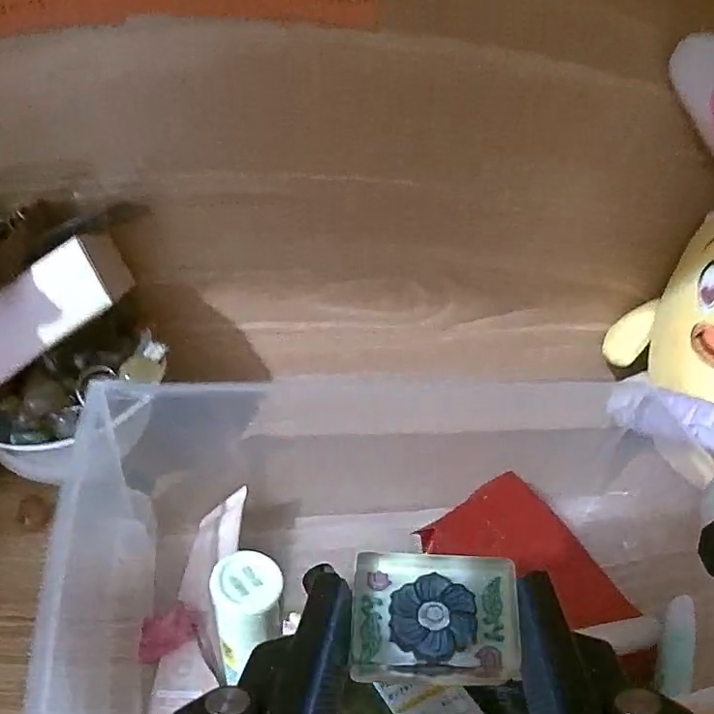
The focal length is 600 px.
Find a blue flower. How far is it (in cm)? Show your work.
Pixel: (432, 625)
Endpoints: (389, 617), (477, 617)
Size in the image = 477 - 389 = 88 px
True size ≈ 1.8 cm
Distance from the camera = focal length × true size / size in the image = 600 × 1.8 / 88 = 12.3 cm
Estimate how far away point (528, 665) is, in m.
0.10
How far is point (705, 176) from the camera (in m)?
0.33
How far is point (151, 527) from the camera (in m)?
0.24
